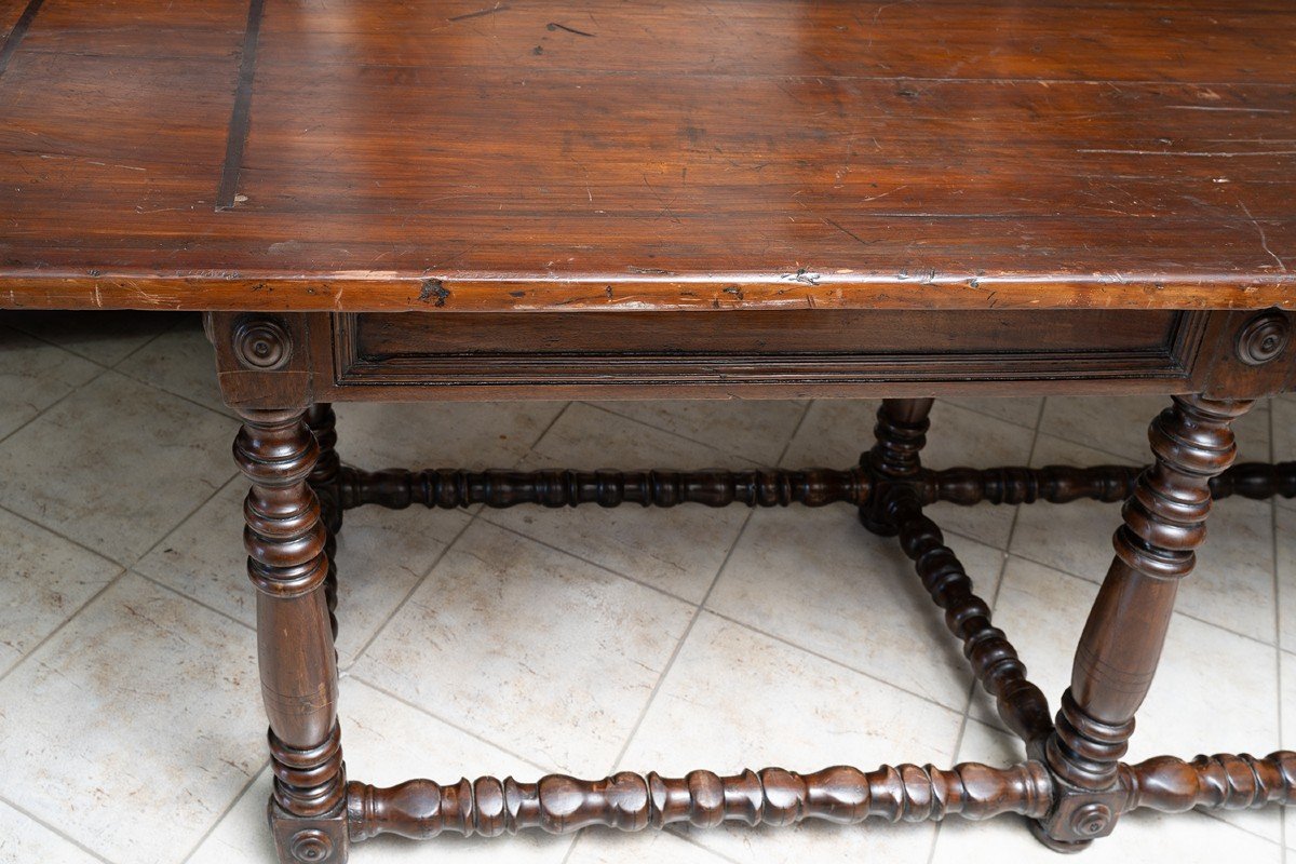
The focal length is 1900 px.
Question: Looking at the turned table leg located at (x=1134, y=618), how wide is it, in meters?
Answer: 0.067 meters

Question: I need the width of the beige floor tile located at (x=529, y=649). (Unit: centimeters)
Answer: 30.4 centimeters

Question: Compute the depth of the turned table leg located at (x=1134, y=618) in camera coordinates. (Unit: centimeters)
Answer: 173.1 centimeters

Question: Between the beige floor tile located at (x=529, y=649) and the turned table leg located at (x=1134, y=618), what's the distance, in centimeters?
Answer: 65.3 centimeters

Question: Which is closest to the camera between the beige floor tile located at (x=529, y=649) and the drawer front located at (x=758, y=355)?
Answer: The drawer front

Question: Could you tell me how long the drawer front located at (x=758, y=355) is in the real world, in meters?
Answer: 0.712 meters

